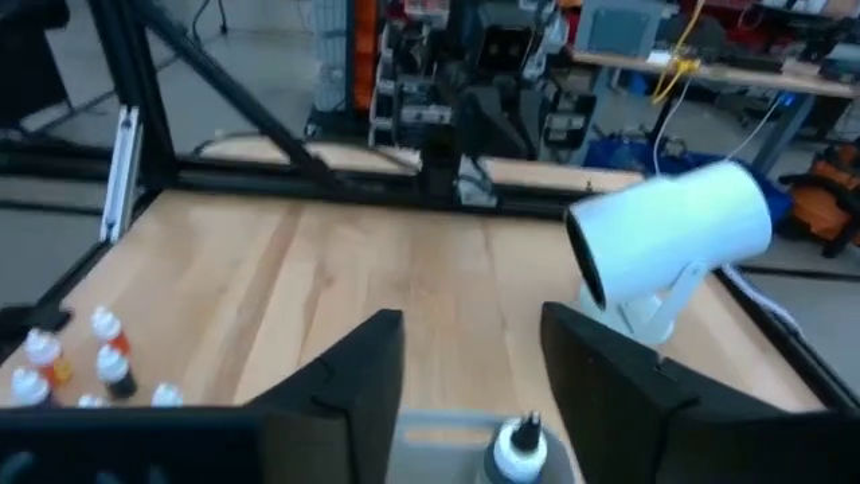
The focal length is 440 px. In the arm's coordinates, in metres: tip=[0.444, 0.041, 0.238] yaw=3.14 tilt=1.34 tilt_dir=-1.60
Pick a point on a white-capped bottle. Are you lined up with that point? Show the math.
White-capped bottle: at (31, 389)
Going straight down, the gripper lands: below the picture
Gap right in the picture ≈ -0.268 m
Gap up in the picture ≈ 0.110 m
Picture right, in the arm's axes = (cos(yaw), sin(yaw)) = (cos(3.14), sin(3.14)) = (-1.000, 0.002)
Picture up, in the arm's axes = (-sin(yaw), cos(yaw)) = (-0.002, -1.000)
Move = gap right * picture right + gap up * picture up = -0.268 * (-1.000, 0.002) + 0.110 * (-0.002, -1.000) = (0.268, -0.111) m
Target = tip + move = (0.444, 0.041) + (0.268, -0.111) = (0.712, -0.070) m
Distance to move = sqrt(0.268^2 + (-0.111)^2) = 0.290 m
Lined up (within 0.02 m)? 0.290 >= 0.02, so no
